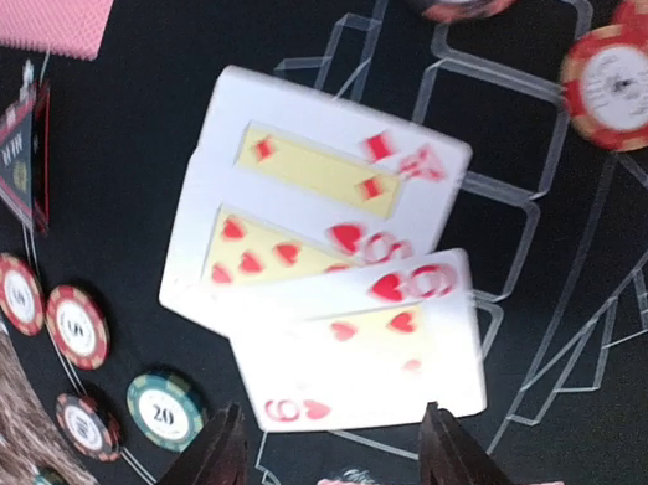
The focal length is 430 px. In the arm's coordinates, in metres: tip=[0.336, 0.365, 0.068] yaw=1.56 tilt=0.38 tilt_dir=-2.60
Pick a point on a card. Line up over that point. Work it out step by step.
Card: pixel (346, 349)
Where the gripper would land: (363, 346)
Gap right in the picture ≈ -0.006 m
Gap up in the picture ≈ -0.002 m
Picture right, in the arm's axes = (cos(yaw), sin(yaw)) = (cos(1.56), sin(1.56)) = (0.011, 1.000)
Picture up, in the arm's axes = (-sin(yaw), cos(yaw)) = (-1.000, 0.011)
Move = gap right · picture right + gap up · picture up = -0.006 · (0.011, 1.000) + (-0.002) · (-1.000, 0.011) = (0.002, -0.006) m
Goal = tip + move = (0.336, 0.365) + (0.002, -0.006) = (0.338, 0.359) m
Distance to move = √(0.002² + (-0.006)²) = 0.006 m
Already lined up (within 0.02 m)? 0.006 < 0.02, so yes
